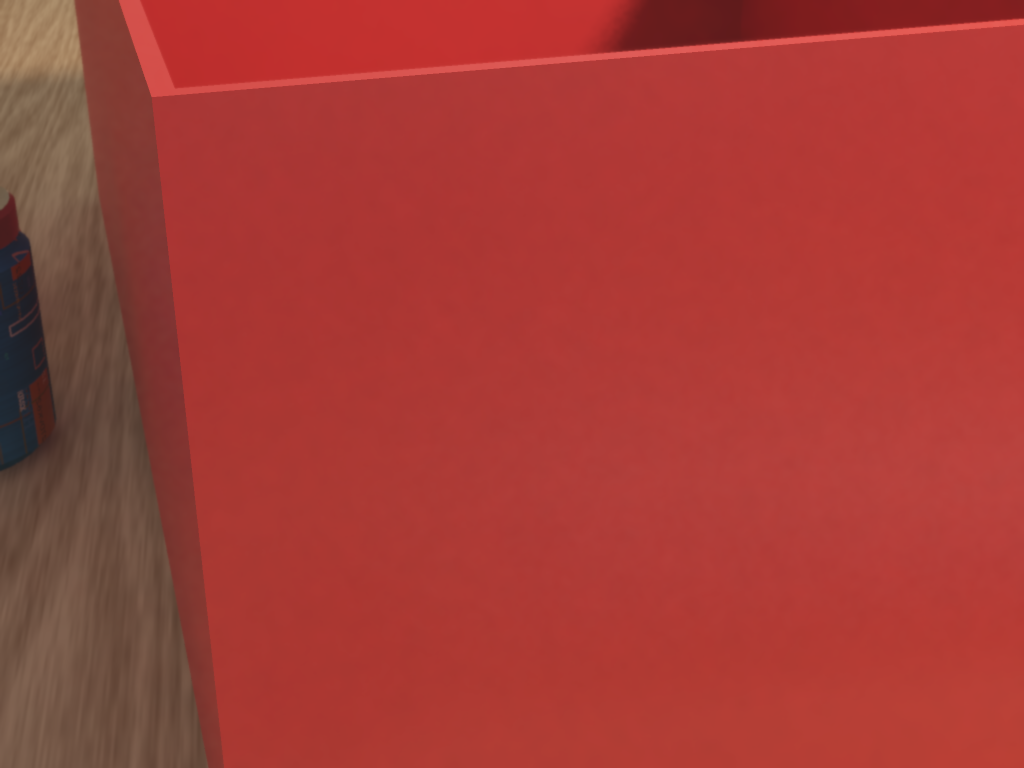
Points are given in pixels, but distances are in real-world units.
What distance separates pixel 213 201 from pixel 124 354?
0.424 metres

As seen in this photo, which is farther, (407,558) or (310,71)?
(310,71)

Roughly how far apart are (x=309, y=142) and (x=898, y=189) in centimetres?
13.4

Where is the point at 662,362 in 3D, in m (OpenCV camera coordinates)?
(0.034, -0.005, 0.358)

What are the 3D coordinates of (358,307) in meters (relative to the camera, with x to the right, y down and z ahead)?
(-0.032, -0.016, 0.331)

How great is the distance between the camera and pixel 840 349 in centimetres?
37.0

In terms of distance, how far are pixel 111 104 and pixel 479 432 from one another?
229 mm

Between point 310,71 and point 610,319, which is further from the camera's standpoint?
point 310,71

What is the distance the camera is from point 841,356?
371 mm

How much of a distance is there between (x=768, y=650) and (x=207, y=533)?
0.149 meters

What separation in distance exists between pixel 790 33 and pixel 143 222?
59.4 cm

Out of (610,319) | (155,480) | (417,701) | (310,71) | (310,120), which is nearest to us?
(310,120)

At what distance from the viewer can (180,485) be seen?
39.6 cm

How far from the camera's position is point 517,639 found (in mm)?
379

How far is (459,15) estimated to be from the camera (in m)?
0.925

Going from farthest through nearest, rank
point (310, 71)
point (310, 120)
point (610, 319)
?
1. point (310, 71)
2. point (610, 319)
3. point (310, 120)

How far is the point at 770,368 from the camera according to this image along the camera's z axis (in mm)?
367

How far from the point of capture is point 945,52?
13.58 inches

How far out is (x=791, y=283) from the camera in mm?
359

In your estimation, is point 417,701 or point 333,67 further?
point 333,67

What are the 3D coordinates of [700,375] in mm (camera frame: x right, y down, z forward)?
(43, -2, 362)

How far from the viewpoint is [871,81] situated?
0.343 metres

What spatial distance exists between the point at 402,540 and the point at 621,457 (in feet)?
0.177
